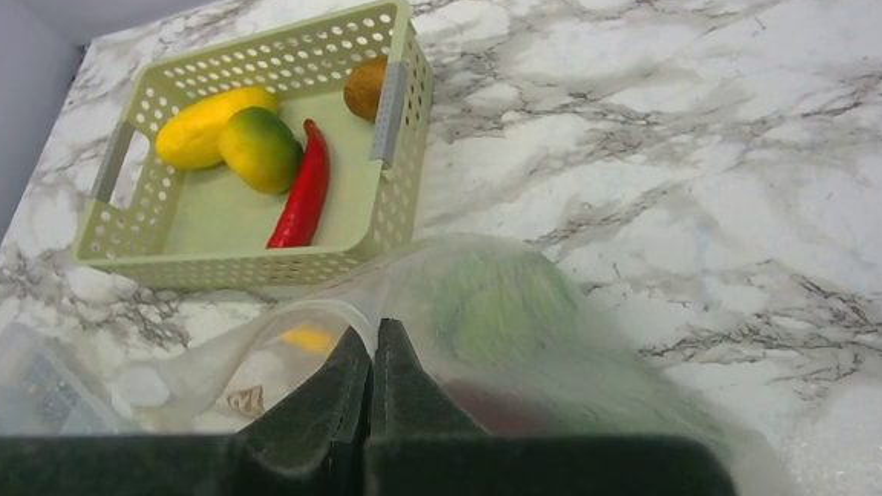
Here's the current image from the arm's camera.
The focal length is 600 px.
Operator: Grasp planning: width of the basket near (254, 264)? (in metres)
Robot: 0.305 metres
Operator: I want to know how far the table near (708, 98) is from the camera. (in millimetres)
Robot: 401 millimetres
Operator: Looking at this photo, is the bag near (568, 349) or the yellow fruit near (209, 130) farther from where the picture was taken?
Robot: the yellow fruit
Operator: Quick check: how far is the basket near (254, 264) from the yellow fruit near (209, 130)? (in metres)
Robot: 0.169 metres
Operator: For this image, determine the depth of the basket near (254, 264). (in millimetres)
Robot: 437 millimetres
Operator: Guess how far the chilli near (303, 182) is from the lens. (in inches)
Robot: 19.3 inches
